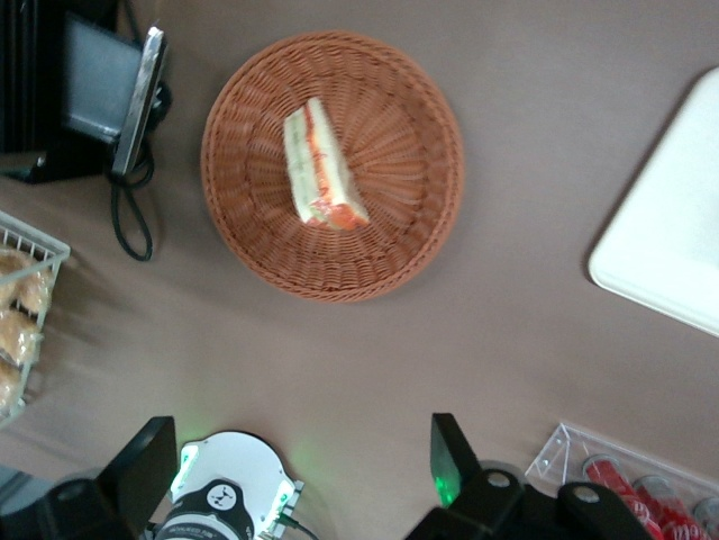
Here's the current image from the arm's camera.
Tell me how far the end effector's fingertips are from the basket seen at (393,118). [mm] Distance is 406 millimetres.
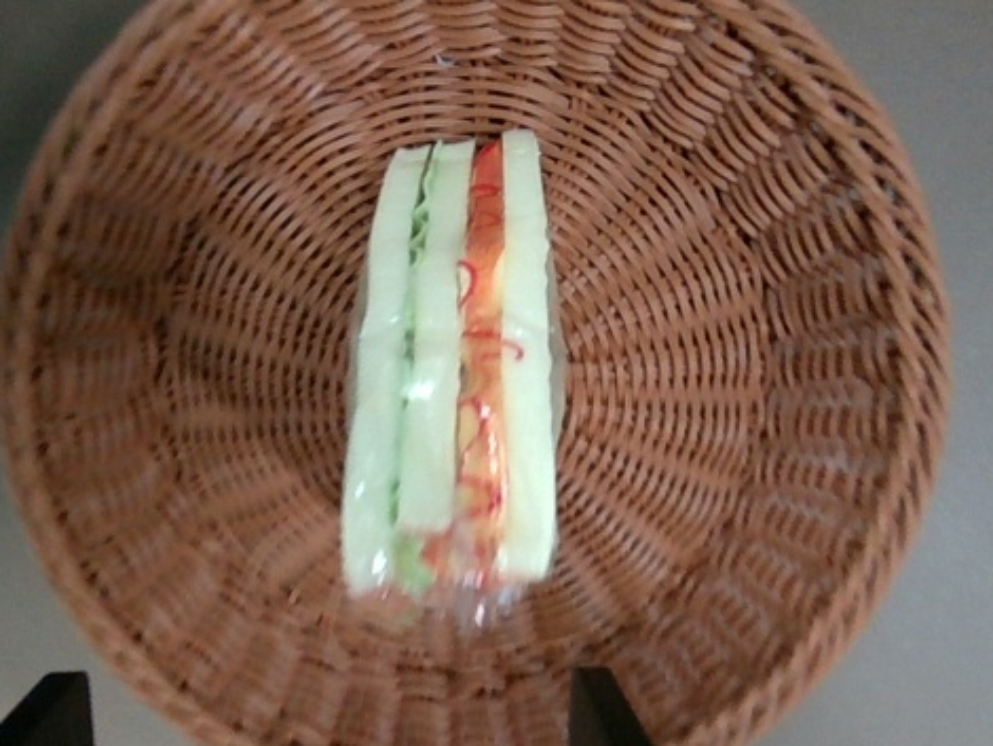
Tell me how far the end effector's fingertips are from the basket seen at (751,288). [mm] Distance is 195 millimetres.
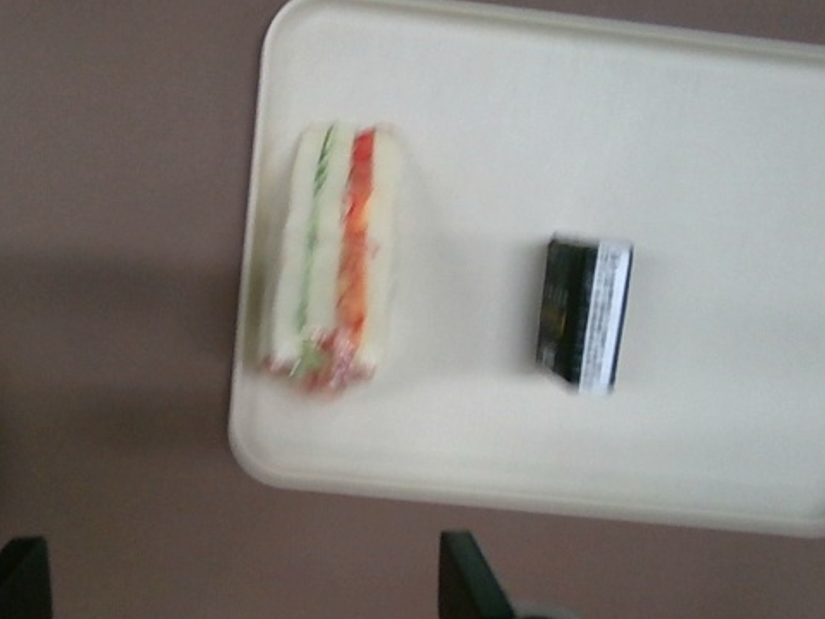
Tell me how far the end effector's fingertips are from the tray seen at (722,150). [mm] Distance is 336 millimetres.
